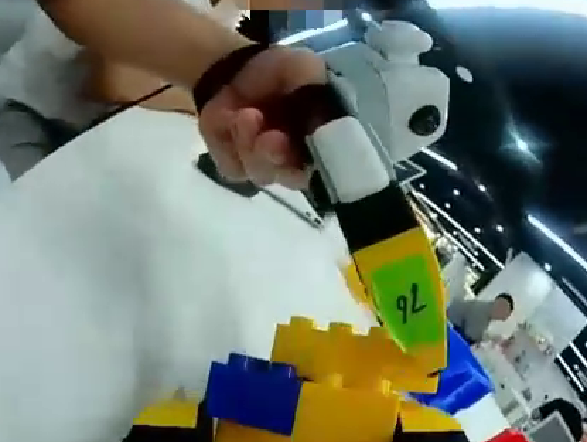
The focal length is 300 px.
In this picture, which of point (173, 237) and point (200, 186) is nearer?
point (173, 237)

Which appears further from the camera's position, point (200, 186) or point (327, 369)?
point (200, 186)

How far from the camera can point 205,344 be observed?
0.155 m

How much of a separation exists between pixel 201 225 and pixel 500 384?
3.247 metres

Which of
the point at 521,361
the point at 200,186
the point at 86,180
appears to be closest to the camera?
the point at 86,180

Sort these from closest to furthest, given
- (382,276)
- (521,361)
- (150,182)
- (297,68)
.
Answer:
1. (382,276)
2. (297,68)
3. (150,182)
4. (521,361)

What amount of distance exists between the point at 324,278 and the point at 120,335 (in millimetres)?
305

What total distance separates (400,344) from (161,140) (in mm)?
382

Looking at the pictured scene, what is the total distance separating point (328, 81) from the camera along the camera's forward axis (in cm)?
13.5

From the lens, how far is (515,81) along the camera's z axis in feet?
6.366

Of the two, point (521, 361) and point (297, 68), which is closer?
point (297, 68)

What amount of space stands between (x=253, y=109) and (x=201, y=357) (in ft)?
0.439

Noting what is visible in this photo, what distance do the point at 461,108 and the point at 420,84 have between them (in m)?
3.812

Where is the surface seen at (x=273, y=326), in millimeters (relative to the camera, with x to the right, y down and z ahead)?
(-16, 81, 220)

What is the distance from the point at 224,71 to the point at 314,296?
0.245 metres

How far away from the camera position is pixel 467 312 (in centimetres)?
237.0

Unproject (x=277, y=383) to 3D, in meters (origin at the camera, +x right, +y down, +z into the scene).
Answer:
(-0.005, 0.049, 0.081)

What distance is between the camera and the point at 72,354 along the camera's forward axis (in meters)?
0.090

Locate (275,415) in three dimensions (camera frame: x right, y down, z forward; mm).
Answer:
(-6, 59, 77)

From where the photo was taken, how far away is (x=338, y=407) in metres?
0.077

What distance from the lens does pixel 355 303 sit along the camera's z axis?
40.8 centimetres

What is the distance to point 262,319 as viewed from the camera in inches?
8.52

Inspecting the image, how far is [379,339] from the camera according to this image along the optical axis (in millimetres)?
101
